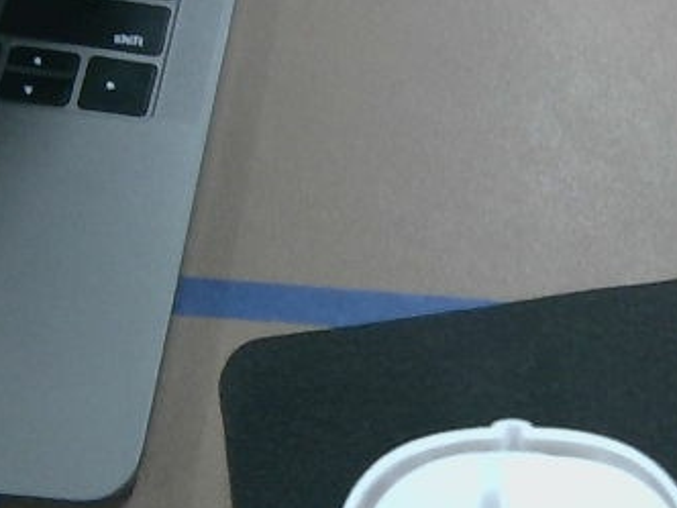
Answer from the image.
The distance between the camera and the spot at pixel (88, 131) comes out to 24.1 cm.
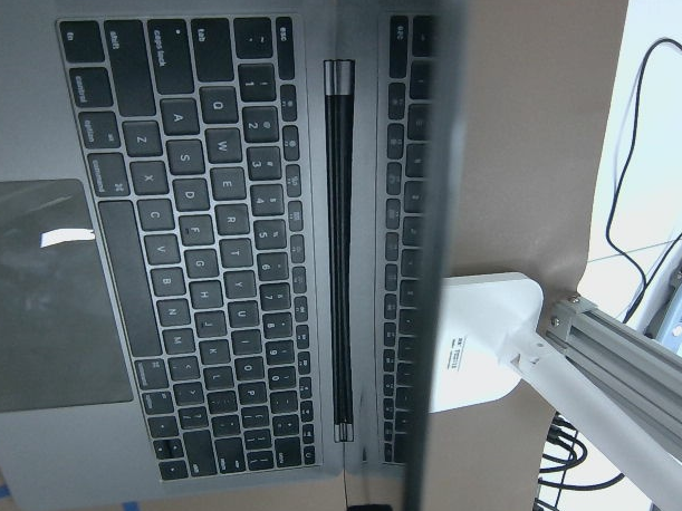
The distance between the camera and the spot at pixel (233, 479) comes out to 35.0 cm.
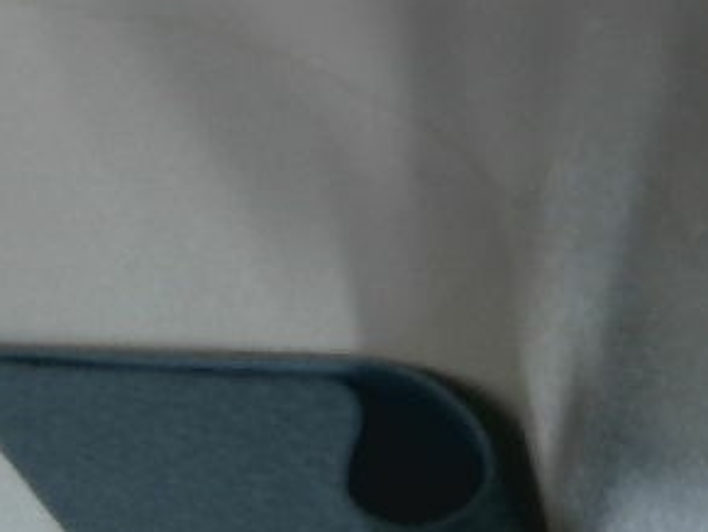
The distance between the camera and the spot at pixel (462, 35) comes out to 10.2 cm.
